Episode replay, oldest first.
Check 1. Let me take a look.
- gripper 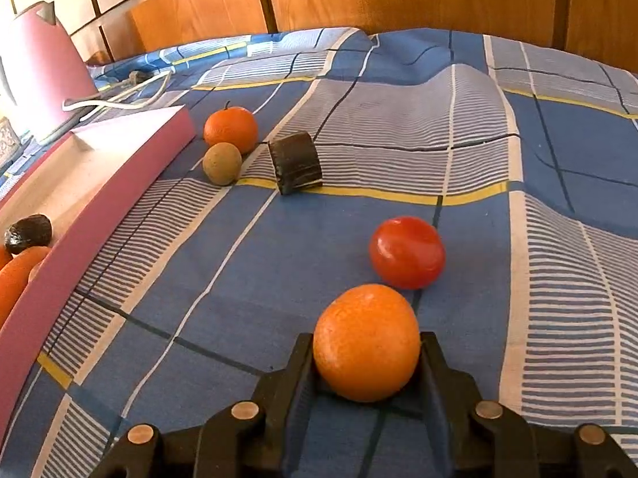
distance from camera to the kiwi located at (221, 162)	8 inches
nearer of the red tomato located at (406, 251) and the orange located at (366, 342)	the orange
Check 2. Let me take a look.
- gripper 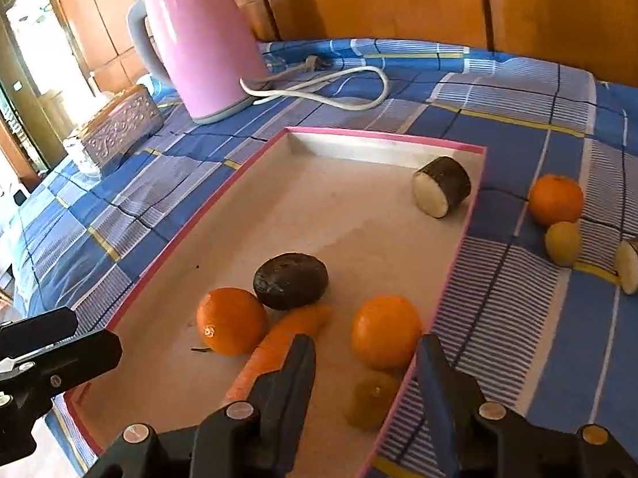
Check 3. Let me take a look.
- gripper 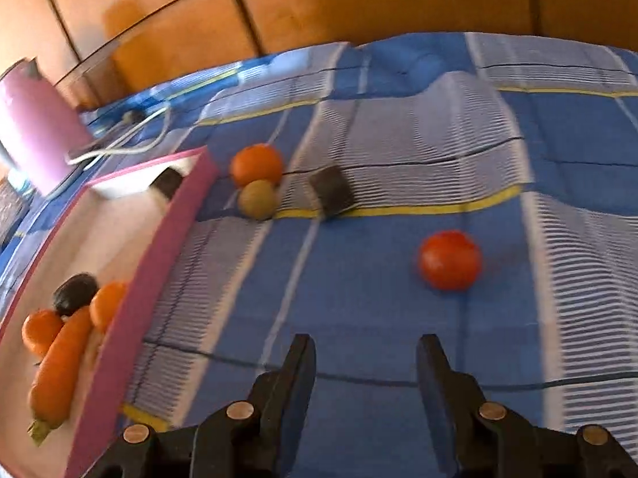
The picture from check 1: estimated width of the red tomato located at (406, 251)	1 inch
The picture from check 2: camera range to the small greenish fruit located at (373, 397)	6 inches
